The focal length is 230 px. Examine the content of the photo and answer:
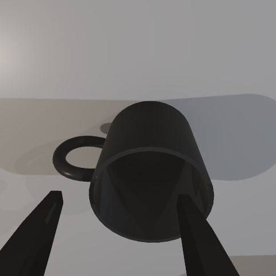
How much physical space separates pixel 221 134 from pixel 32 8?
196mm

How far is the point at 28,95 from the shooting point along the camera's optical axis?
0.701ft

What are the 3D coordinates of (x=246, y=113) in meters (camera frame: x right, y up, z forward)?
(0.098, 0.022, 0.214)

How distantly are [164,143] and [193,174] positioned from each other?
70mm

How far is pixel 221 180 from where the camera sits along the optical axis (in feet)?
0.82

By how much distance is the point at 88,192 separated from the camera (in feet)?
0.87

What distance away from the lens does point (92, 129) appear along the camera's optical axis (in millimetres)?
227

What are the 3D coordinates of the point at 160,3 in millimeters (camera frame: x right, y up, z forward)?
(17, 102, 176)

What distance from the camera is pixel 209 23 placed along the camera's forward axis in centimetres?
18.2

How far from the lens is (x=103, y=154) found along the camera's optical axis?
16.0cm

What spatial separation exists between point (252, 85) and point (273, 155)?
3.03 inches

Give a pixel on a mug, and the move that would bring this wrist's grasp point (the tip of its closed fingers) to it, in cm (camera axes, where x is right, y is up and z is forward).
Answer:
(144, 176), offset (1.9, -0.1, 9.0)

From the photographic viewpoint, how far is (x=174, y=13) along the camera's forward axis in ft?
0.59

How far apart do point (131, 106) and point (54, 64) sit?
0.254 ft

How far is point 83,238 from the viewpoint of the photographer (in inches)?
11.87
